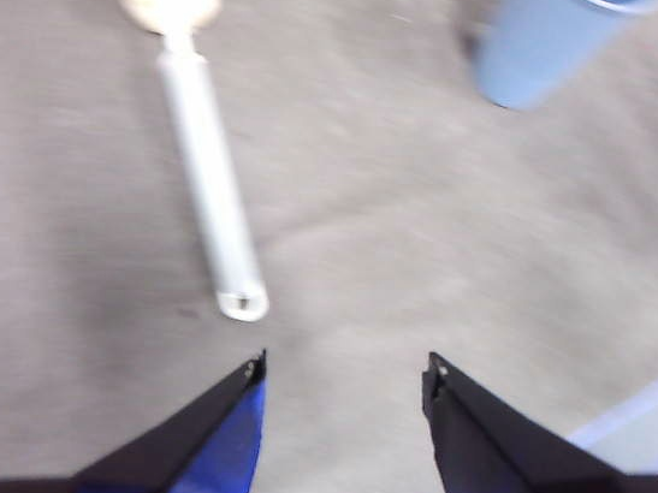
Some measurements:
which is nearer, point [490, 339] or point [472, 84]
Point [490, 339].
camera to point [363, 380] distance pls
Approx. 0.296 m.
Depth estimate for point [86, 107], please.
Approx. 0.329 m.
